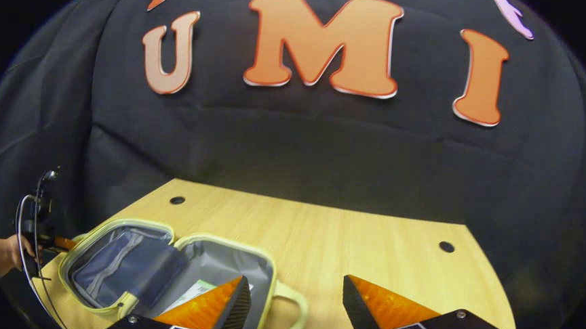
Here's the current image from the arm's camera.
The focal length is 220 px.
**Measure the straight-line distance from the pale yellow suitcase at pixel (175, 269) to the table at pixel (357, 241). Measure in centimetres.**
roughly 43 centimetres

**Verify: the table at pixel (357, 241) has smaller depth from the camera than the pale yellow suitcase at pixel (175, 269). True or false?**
false

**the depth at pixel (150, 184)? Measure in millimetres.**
roughly 775 millimetres

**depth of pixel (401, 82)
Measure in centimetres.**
roughly 42 centimetres

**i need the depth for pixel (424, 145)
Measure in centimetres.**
roughly 47 centimetres

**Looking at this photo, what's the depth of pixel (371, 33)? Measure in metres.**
roughly 0.38 metres

